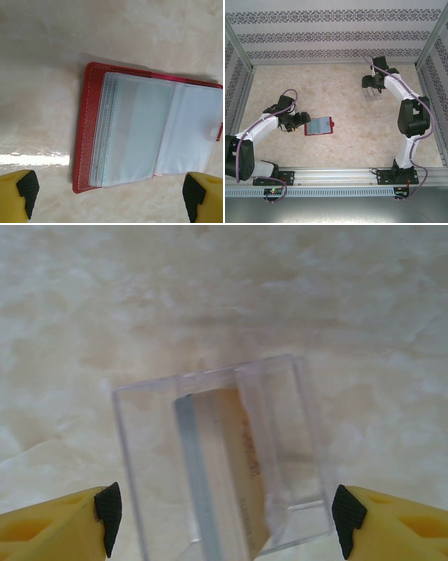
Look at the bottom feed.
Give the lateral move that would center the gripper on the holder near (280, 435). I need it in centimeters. Right by 4.1 cm
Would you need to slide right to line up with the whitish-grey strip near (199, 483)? Nope
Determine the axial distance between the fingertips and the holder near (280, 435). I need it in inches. 3.8 in
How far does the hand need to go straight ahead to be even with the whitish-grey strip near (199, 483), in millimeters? 34 mm
